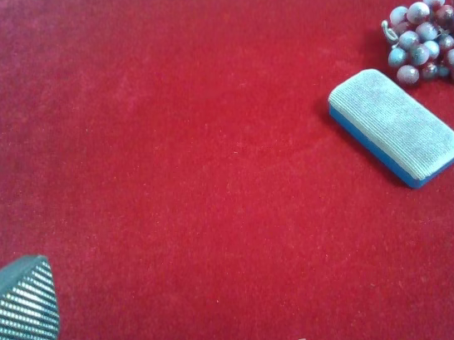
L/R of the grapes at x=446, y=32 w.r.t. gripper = right
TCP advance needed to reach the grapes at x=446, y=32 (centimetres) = 36.6
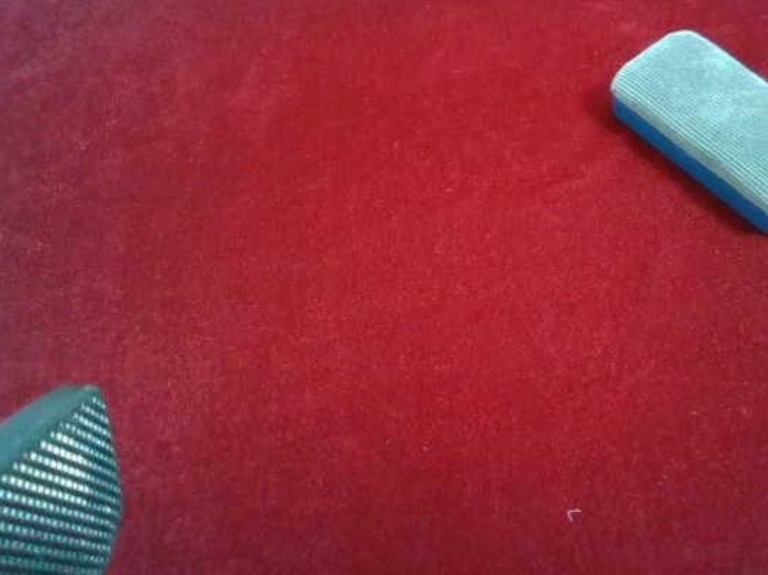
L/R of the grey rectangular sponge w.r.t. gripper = right
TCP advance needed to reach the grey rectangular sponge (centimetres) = 29.1
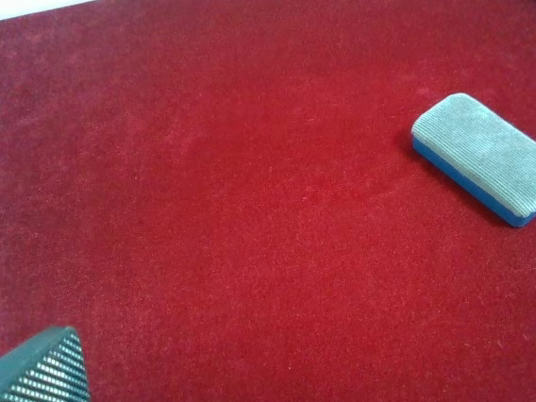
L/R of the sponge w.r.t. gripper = right
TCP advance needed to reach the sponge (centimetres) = 29.4
